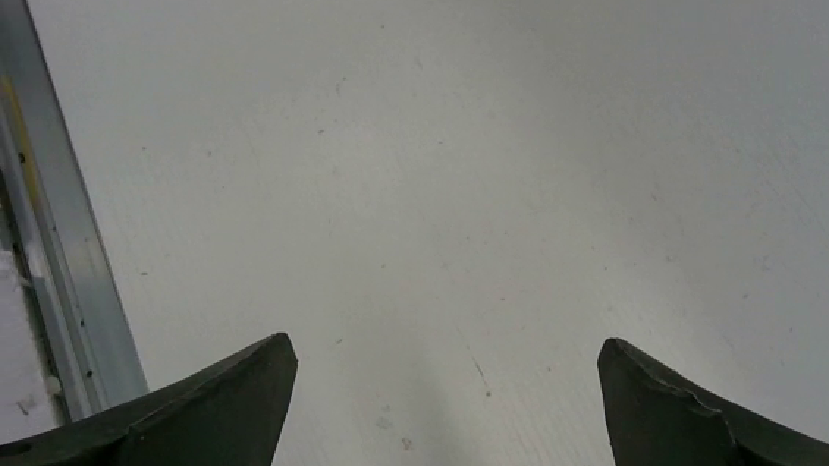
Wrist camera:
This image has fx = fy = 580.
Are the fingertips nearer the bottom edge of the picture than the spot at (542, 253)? yes
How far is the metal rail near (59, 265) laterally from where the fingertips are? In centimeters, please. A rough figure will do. 22 centimetres to the left
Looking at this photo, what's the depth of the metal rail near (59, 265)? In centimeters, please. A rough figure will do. 31 centimetres
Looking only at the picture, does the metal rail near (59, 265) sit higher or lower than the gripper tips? higher
